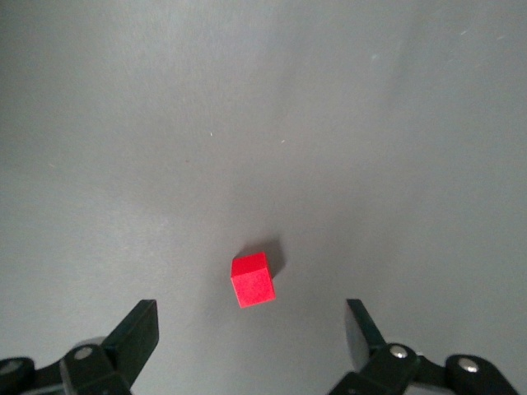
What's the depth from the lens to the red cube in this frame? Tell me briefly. It's 29.2 cm away.
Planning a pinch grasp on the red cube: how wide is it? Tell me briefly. roughly 3.5 cm
